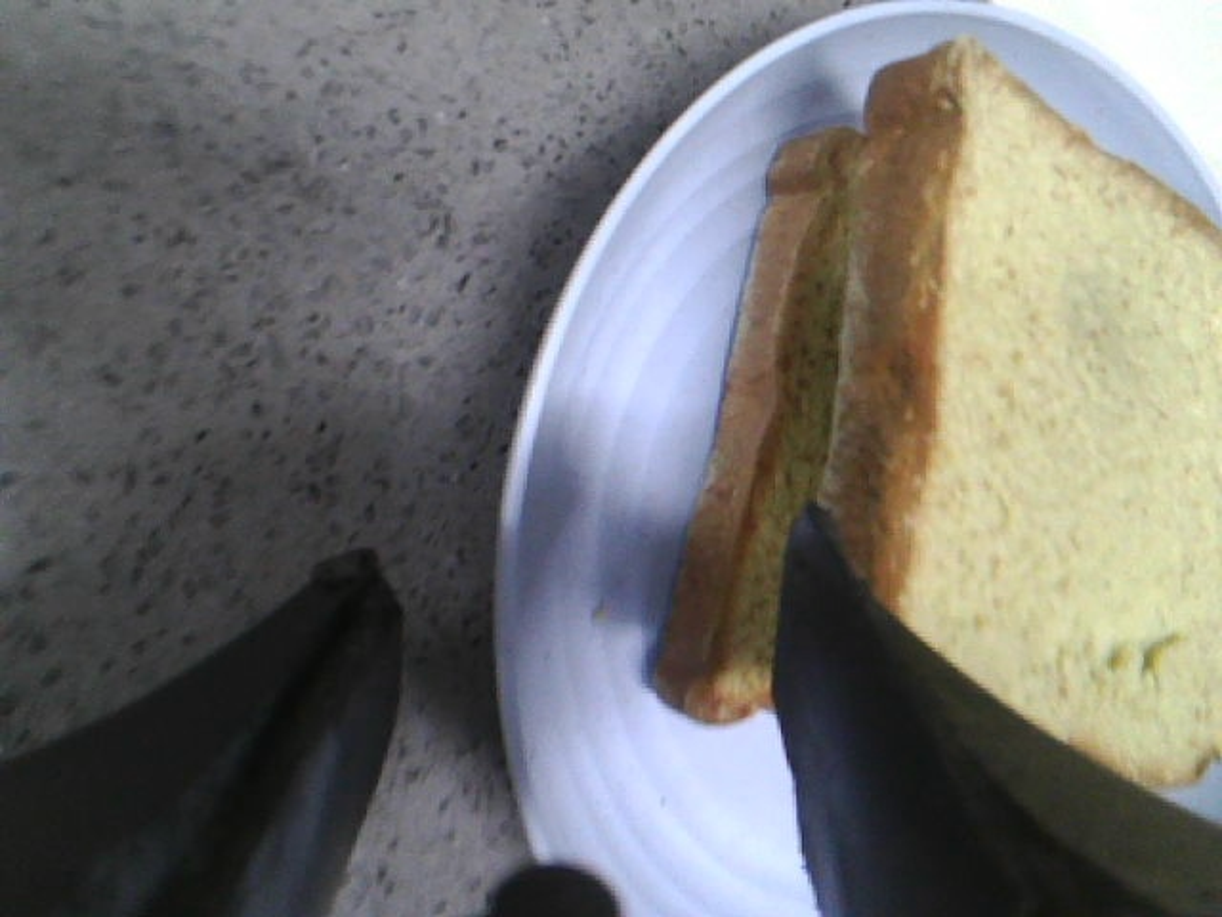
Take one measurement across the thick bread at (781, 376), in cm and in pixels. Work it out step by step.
Real size ≈ 11.7 cm
Opposite edges: (706, 718), (837, 129)
Size in the image = √((837 − 706)² + (718 − 129)²) = 603 px
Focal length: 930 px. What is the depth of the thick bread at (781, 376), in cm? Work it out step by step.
Depth = focal length × real size ÷ size in the image = 930 × 11.7 ÷ 603 = 18.0 cm
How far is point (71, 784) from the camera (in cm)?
6.6
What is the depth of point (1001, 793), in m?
0.071
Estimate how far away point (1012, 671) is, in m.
0.154
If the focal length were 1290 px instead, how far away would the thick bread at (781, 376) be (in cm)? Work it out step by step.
Depth = focal length × real size ÷ size in the image = 1290 × 11.7 ÷ 603 = 25.0 cm
